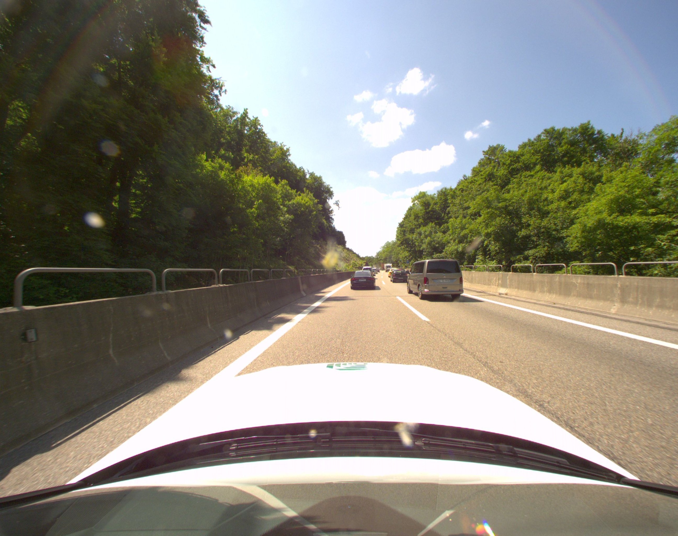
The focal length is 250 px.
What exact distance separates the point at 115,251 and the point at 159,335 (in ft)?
60.8

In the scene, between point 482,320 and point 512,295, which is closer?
point 482,320

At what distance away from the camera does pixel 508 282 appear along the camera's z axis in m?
13.4

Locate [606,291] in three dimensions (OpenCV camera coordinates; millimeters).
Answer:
(8401, 803, 8109)

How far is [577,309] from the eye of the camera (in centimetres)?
874

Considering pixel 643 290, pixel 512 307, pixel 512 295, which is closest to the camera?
pixel 643 290

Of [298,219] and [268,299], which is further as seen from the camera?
[298,219]

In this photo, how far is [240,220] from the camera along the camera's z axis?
29013 millimetres

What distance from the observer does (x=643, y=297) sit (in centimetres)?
704

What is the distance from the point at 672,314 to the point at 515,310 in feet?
11.1

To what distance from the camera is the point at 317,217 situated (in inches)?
2687

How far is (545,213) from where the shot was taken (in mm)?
25521

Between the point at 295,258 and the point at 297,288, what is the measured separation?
45658 millimetres

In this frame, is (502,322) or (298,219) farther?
(298,219)

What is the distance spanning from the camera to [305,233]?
6741 cm

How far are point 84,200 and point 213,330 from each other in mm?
13889

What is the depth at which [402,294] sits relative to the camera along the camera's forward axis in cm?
1456

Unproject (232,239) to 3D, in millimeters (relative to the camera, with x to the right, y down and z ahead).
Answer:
(-11442, -2714, 26211)

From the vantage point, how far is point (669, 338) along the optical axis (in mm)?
5195

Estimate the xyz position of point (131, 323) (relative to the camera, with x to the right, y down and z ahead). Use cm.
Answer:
(-306, 81, 365)

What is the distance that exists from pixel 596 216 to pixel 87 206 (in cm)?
2584

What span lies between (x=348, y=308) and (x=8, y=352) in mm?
8185

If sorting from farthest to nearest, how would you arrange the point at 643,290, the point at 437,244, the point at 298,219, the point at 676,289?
the point at 298,219 → the point at 437,244 → the point at 643,290 → the point at 676,289
